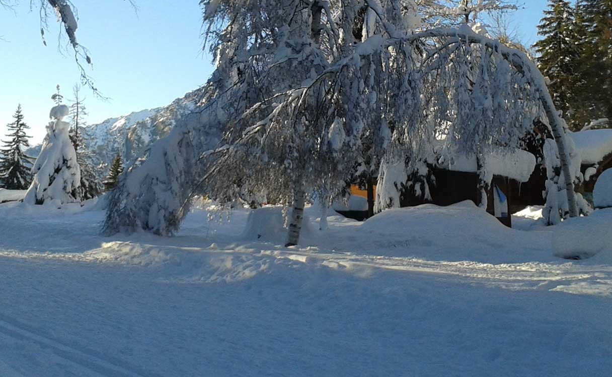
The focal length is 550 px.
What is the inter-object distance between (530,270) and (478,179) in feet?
37.0

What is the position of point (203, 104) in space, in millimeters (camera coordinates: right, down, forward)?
(-2633, -2143, 13965)

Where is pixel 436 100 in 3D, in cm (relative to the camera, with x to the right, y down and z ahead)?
(267, -182, 1141)

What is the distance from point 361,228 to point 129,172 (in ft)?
21.7

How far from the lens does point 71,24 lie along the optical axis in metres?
6.86

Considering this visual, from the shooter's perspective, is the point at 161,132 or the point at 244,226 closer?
the point at 161,132

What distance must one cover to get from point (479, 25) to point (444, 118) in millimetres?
11805

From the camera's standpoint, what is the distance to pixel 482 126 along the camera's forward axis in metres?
10.8

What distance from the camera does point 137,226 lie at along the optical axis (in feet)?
46.8

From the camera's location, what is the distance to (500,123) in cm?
1093

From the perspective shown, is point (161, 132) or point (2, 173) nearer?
point (161, 132)

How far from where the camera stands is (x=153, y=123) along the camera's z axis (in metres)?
15.8

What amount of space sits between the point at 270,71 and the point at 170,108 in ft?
15.7

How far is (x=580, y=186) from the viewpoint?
22528 millimetres

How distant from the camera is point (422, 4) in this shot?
21.9m

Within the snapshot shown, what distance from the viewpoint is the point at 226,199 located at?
12838mm

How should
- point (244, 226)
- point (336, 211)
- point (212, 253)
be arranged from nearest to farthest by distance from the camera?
point (212, 253) < point (244, 226) < point (336, 211)

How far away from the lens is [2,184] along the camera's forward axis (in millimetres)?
44649

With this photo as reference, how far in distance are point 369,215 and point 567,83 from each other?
1864cm

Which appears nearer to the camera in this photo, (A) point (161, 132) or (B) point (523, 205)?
(A) point (161, 132)

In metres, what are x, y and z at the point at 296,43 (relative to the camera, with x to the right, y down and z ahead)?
(-0.23, -3.29, 12.46)

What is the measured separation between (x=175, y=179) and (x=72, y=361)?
32.8 ft

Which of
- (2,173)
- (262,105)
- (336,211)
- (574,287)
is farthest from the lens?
(2,173)
